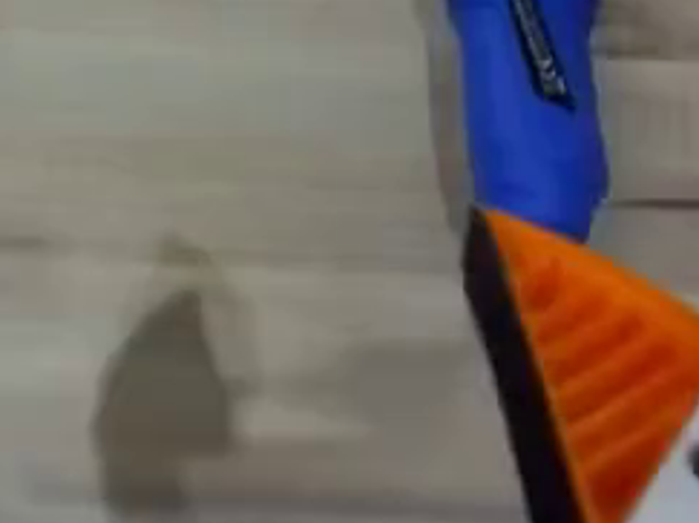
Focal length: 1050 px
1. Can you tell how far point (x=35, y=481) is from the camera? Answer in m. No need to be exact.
0.38
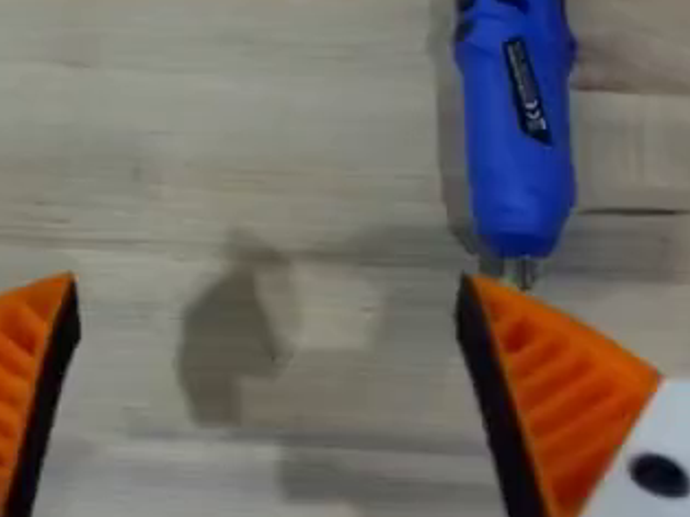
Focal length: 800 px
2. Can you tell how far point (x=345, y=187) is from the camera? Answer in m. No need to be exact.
0.39
